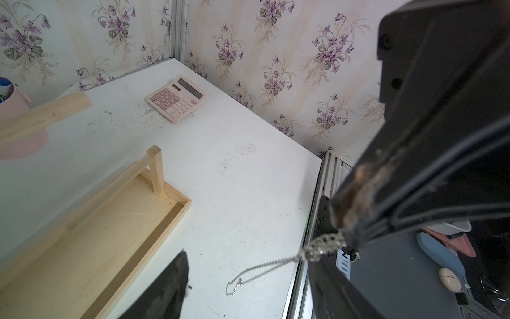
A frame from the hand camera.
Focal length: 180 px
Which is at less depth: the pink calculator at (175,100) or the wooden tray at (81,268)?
the wooden tray
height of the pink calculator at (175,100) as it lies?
35 mm
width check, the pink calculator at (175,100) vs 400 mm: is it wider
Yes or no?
no
